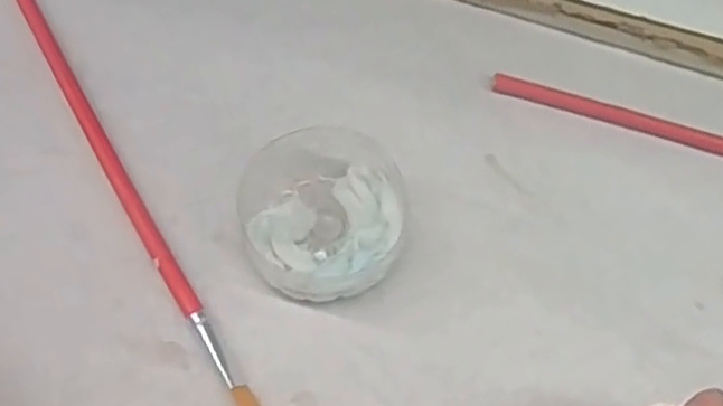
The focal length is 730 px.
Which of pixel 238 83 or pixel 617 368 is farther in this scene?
pixel 238 83

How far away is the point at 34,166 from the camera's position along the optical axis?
0.318 m

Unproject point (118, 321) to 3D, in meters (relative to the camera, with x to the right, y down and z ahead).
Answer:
(-0.092, 0.045, 0.287)

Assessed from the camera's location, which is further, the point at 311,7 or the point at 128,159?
the point at 311,7

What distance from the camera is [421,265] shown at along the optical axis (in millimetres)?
297

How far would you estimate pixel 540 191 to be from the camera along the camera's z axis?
1.032ft

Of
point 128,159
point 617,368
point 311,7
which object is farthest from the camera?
point 311,7

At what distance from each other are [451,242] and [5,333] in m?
0.174

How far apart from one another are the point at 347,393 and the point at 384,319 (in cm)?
3.1

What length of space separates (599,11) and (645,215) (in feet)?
0.325

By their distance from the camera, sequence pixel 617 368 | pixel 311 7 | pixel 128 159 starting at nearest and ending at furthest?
pixel 617 368, pixel 128 159, pixel 311 7

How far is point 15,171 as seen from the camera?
1.048ft

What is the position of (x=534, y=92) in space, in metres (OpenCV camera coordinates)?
(0.080, -0.051, 0.333)

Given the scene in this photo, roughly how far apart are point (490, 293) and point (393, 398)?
0.184 feet

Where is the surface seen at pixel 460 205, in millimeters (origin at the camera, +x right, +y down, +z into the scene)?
(43, 1, 311)

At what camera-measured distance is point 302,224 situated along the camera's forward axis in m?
0.294

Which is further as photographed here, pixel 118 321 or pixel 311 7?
pixel 311 7

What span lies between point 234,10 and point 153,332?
16.2cm

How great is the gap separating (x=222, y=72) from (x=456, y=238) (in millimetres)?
135

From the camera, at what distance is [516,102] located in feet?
1.090

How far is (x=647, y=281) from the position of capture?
11.61 inches

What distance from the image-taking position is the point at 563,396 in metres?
0.275

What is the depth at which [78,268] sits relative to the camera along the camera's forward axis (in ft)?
0.972
